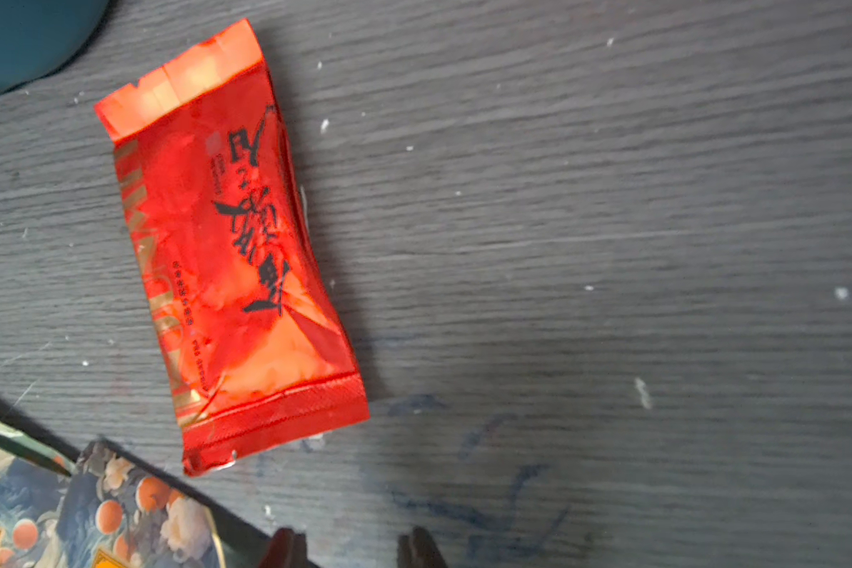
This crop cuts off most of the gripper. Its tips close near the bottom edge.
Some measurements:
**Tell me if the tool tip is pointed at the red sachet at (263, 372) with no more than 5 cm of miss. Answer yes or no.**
yes

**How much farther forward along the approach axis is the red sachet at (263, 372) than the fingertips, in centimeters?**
It's 3.6 cm.

